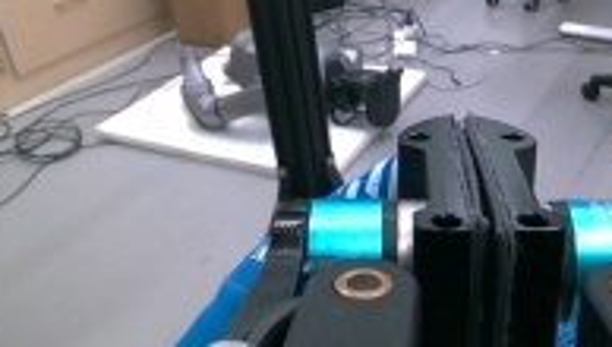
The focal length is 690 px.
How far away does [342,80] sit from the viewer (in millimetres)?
2024

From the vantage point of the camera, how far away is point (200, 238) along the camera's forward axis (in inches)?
69.28

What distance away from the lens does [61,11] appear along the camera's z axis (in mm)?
2663

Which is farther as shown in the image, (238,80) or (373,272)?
(238,80)

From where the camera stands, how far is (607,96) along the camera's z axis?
2.074 metres

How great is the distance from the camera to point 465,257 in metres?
0.081

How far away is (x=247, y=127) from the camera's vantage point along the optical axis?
2159 mm

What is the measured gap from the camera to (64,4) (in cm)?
266.3

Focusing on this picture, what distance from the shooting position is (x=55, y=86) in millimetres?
2712

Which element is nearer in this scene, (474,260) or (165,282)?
(474,260)

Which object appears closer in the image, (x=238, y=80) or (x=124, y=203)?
(x=124, y=203)

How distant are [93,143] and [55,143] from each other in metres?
0.135

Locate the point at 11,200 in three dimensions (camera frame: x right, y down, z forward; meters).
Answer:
(-0.822, 0.073, 2.058)

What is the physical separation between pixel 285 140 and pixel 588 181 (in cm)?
89.3

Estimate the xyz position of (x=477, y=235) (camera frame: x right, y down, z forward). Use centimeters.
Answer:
(2.1, 0.8, 8.3)

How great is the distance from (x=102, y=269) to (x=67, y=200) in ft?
1.239

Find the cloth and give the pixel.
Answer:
(358, 190)
